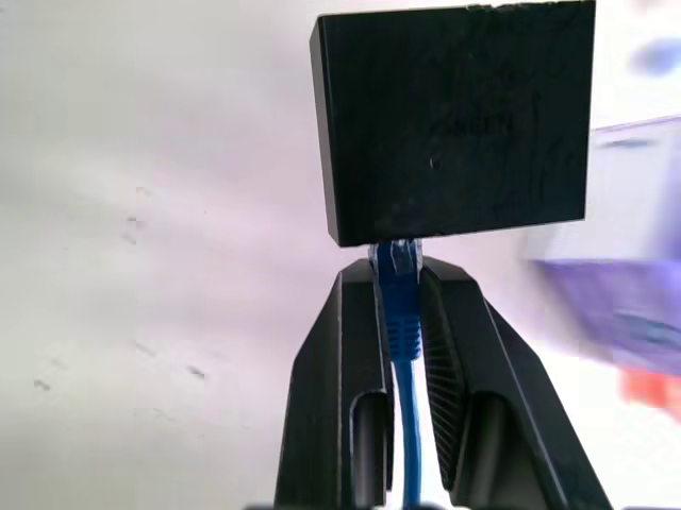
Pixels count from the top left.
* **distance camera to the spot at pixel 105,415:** 0.105 m
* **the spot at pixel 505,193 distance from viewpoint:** 0.081 m
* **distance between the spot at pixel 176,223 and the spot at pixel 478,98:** 0.084 m
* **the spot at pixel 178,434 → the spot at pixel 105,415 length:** 0.019 m
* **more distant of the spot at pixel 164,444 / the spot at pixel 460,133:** the spot at pixel 164,444
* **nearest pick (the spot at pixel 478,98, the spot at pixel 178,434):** the spot at pixel 478,98
